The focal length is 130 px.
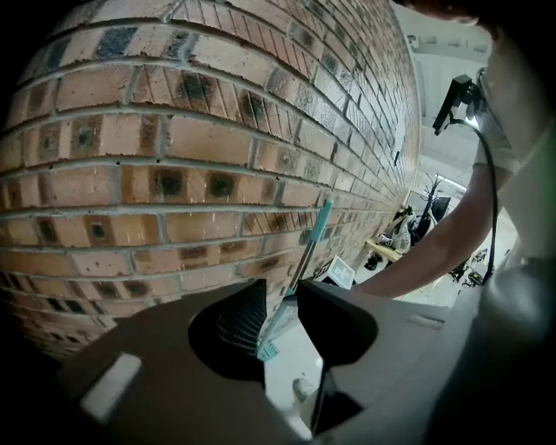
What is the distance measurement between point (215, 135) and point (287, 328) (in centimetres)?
117.4

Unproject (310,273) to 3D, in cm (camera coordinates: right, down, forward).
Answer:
(13.5, 23.5, 53.8)

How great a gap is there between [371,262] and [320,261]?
2.01 m

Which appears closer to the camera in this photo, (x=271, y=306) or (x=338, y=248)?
(x=271, y=306)

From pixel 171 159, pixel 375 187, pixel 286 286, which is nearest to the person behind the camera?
pixel 171 159

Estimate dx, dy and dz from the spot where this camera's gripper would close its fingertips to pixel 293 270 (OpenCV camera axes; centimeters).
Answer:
(3.9, 12.2, 31.7)

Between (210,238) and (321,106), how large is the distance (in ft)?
1.07

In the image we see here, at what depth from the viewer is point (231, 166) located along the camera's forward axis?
175 millimetres

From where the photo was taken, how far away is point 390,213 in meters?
1.41

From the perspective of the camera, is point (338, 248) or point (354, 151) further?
point (338, 248)

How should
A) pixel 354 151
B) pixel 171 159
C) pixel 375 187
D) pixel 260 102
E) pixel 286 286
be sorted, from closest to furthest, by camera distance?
pixel 171 159, pixel 260 102, pixel 354 151, pixel 286 286, pixel 375 187

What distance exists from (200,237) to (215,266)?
76 millimetres

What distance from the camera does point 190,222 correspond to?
0.569ft

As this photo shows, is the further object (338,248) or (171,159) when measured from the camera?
(338,248)

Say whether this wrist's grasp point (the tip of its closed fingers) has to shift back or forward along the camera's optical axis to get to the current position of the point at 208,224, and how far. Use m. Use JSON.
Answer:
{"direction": "forward", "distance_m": 0.082}

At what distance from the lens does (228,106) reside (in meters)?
0.13

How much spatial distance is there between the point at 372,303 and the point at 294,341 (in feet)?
4.06

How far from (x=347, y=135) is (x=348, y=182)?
150mm

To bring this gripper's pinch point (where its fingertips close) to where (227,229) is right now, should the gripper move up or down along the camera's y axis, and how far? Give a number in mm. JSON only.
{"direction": "up", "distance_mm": 37}

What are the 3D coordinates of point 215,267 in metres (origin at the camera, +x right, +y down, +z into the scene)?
(-0.125, 0.095, 0.235)

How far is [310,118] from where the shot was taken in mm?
208

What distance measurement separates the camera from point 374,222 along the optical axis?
938 mm

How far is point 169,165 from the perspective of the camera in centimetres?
12.7

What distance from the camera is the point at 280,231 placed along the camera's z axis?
0.30m

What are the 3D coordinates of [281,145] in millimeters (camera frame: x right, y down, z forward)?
(4, -125, 204)

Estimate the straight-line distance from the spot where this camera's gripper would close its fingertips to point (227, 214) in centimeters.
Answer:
14.6

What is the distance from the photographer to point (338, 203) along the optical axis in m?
0.41
